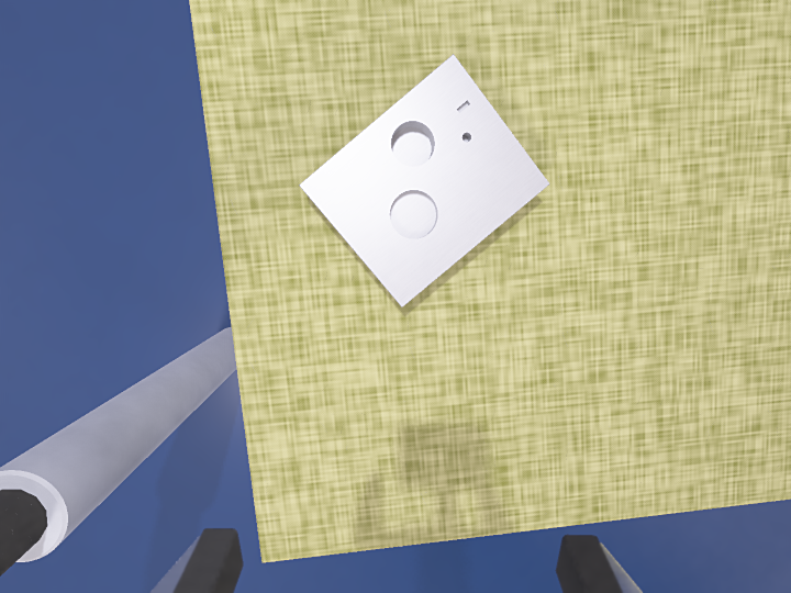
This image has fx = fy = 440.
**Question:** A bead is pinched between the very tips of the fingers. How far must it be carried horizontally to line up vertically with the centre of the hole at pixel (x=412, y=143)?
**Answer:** Approx. 14.5 cm.

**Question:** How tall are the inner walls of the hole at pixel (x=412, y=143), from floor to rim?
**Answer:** Approx. 2.0 cm.

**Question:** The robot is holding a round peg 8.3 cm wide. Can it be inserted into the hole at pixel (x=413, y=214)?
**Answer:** No.

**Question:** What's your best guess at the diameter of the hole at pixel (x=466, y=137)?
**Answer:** Approx. 0.8 cm.

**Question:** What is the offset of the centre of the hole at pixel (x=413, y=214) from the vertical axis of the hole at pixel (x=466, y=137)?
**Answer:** Approx. 7.6 cm.

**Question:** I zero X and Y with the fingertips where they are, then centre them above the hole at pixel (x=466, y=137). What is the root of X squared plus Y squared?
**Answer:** Approx. 16.6 cm.

